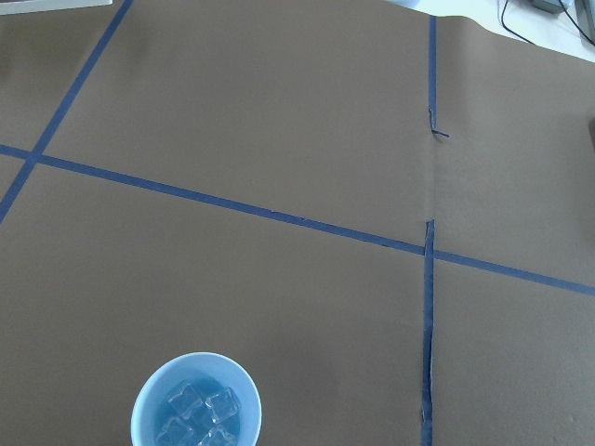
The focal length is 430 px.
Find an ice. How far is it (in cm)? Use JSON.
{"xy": [221, 403], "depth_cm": 31.4}
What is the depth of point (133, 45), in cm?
50.3
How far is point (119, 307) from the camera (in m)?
0.364
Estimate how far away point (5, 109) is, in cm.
43.3
